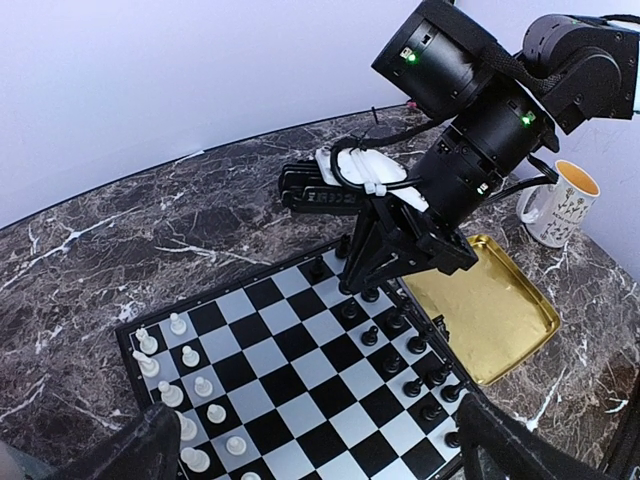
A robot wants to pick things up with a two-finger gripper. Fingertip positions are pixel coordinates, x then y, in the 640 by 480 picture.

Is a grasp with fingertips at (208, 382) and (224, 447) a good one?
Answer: No

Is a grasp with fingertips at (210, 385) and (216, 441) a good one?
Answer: No

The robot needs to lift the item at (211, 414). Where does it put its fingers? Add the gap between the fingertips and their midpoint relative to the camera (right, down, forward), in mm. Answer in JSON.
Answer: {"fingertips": [[195, 413], [236, 413]], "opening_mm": 35, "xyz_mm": [-80, 143, 253]}

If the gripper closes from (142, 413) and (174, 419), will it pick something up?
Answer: No

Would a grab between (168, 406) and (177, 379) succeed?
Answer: Yes

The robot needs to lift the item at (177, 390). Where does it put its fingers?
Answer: [[156, 390], [191, 391]]

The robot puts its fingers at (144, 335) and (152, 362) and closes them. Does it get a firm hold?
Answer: No

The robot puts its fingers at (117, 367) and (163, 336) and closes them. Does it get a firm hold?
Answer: No

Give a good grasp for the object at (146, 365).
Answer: [[144, 349], [152, 381]]

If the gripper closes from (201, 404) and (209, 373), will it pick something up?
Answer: Yes

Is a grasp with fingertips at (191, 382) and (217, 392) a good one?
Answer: Yes

